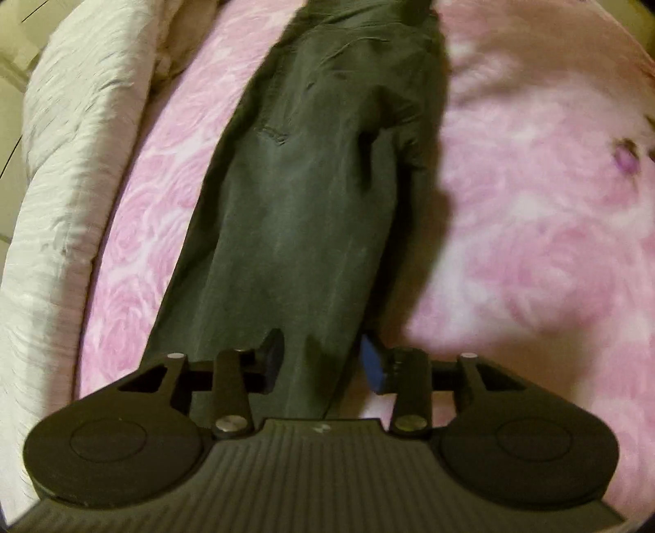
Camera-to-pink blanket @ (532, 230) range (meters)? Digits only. 0.173
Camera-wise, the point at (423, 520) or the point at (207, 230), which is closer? point at (423, 520)
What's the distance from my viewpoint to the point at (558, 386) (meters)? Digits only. 0.138
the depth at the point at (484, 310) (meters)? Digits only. 0.174
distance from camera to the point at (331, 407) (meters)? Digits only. 0.184
